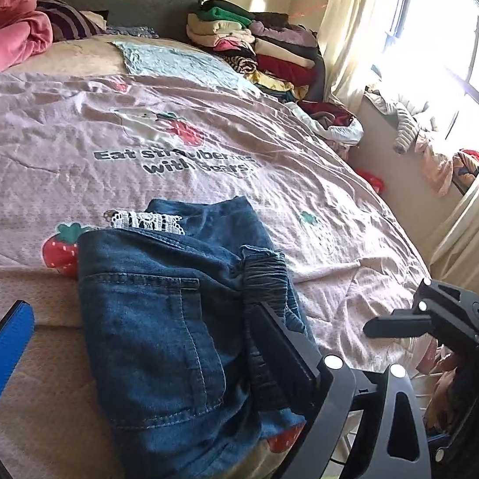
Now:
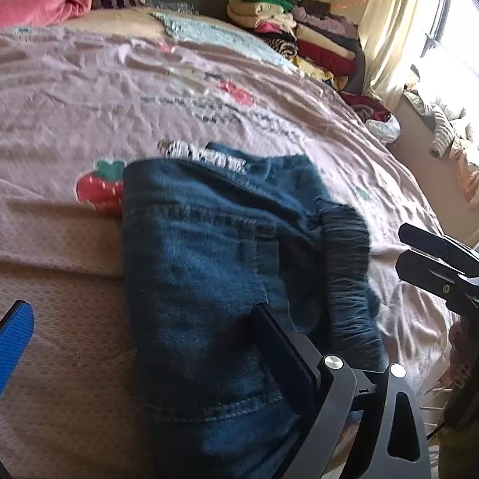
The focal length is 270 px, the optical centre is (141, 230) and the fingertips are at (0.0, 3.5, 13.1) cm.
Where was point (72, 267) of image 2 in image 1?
[44, 322]
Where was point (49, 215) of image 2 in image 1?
[22, 280]
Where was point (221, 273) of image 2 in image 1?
[152, 322]
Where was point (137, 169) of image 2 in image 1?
[86, 242]
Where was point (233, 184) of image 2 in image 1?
[164, 247]
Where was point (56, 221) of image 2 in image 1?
[28, 284]
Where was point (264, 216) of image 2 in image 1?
[189, 274]
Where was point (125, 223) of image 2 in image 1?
[79, 288]
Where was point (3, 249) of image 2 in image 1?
out of view
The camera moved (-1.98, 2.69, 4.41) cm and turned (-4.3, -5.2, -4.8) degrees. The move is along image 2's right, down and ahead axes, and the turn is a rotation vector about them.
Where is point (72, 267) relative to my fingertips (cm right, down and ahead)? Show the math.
Match in image 1: (44, 322)
Lens distortion: too large to triangulate
Depth by eye ≈ 14.7 cm
Right of the camera ≈ -3.9 cm
Down from the camera ≈ 2.1 cm
From the fingertips = (right, down, depth) - fingertips = (-3.9, 2.1, 14.7) - (0.0, 3.5, 13.1) = (-3.9, -1.4, 1.6) cm
If I closed now, would that point be between the fingertips? no
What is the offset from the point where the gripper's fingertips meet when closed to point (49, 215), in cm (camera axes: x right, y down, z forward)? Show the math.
Match in image 1: (22, 280)
Lens distortion: too large to triangulate
Depth by eye ≈ 16.5 cm
Right of the camera ≈ -5.9 cm
Down from the camera ≈ -1.0 cm
From the fingertips = (right, down, depth) - fingertips = (-5.9, -1.0, 16.5) - (0.0, 3.5, 13.1) = (-5.9, -4.5, 3.4) cm
If I closed now, would that point be between the fingertips? no
